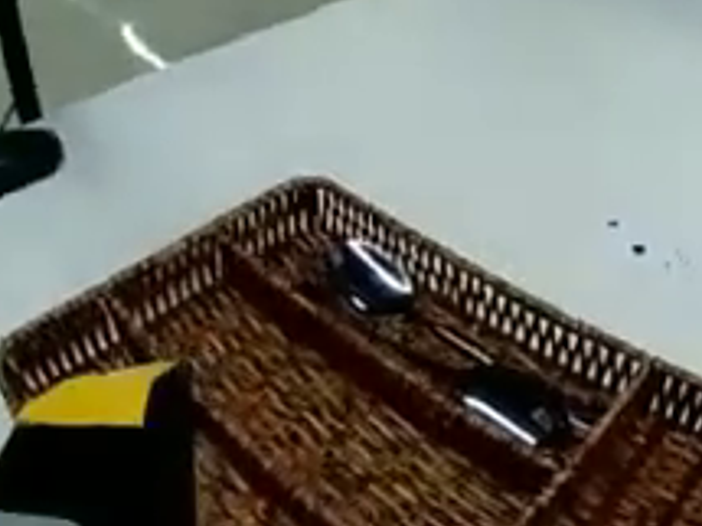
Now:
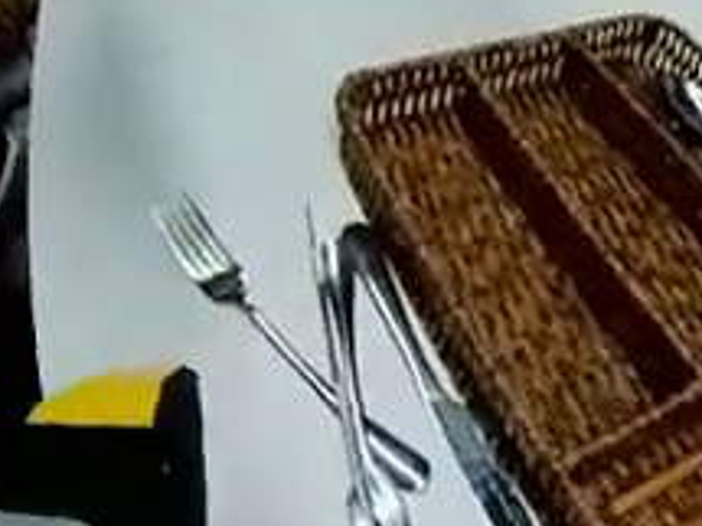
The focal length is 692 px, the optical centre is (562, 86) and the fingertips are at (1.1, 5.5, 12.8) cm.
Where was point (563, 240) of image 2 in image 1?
[252, 474]
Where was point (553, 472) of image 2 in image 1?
out of view
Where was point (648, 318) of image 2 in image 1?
out of view
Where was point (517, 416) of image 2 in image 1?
out of view
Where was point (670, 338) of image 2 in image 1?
out of view
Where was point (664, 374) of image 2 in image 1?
out of view
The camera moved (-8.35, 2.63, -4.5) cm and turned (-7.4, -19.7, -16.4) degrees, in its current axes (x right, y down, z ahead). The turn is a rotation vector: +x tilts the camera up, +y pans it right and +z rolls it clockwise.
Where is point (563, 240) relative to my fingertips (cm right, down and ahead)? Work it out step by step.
Match in image 1: (252, 474)
Lens distortion: too large to triangulate
Depth ≈ 36.5 cm
Right of the camera ≈ 0.1 cm
Down from the camera ≈ 8.3 cm
Offset = (right, down, depth) - fingertips = (0.1, 8.3, 36.5) - (1.1, 5.5, 12.8) = (-1.0, 2.8, 23.7) cm
Would the fingertips close on that exact spot? no
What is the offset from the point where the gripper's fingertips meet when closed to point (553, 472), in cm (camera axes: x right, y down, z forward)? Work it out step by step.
Match in image 1: out of view, so can't triangulate
Depth ≈ 23.9 cm
Right of the camera ≈ -0.3 cm
Down from the camera ≈ 15.0 cm
Offset = (right, down, depth) - fingertips = (-0.3, 15.0, 23.9) - (1.1, 5.5, 12.8) = (-1.4, 9.5, 11.1) cm
Would the fingertips close on that exact spot? no
